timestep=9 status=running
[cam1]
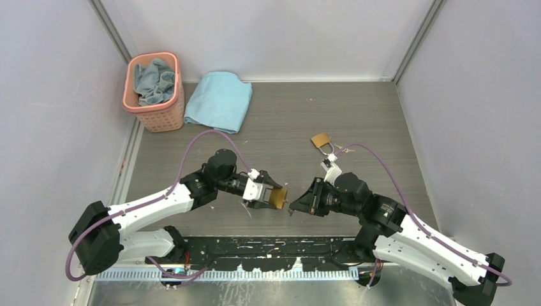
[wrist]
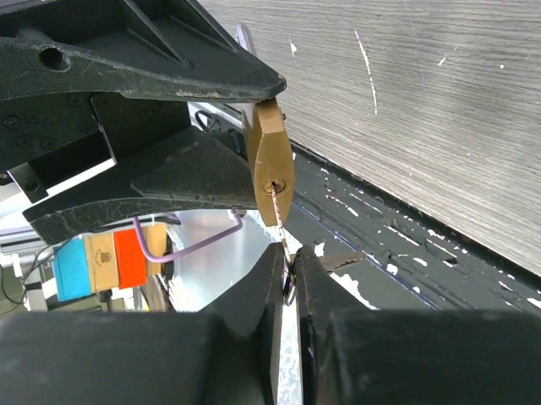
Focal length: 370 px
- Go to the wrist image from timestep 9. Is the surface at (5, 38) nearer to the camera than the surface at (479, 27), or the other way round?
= surface at (5, 38)
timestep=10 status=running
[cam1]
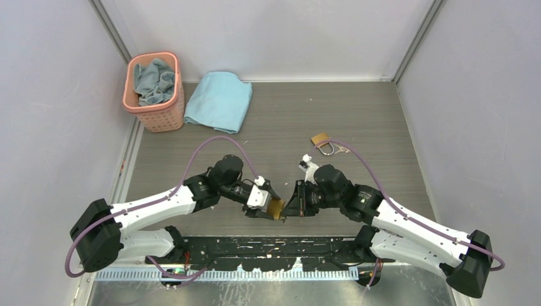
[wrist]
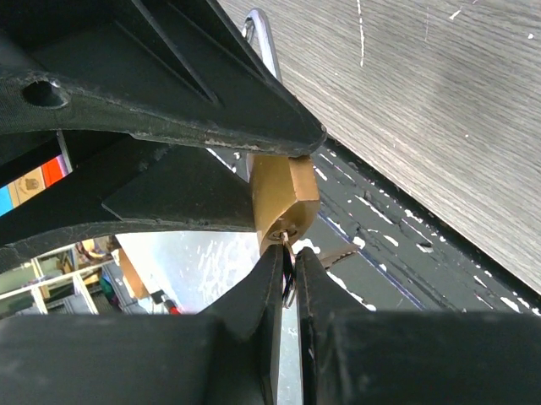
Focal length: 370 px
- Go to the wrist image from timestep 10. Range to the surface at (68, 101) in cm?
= 9.3
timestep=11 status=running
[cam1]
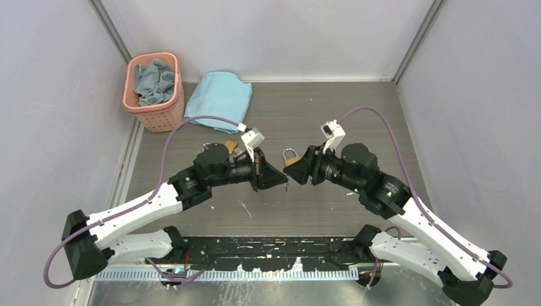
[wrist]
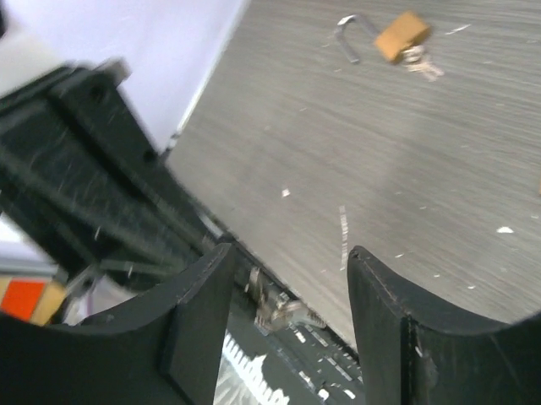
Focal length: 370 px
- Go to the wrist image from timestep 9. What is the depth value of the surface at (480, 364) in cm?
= 2.9
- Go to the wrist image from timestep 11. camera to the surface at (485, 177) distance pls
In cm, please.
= 35.2
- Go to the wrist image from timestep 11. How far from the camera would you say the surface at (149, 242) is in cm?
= 15.3
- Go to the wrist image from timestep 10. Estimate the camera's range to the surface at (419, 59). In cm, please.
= 23.0
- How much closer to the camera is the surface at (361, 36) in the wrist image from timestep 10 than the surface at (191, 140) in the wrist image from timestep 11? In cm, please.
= 44.9
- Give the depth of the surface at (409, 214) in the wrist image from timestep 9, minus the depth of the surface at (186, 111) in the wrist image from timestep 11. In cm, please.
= -45.6
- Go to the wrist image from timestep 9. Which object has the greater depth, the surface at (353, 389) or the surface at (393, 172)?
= surface at (393, 172)
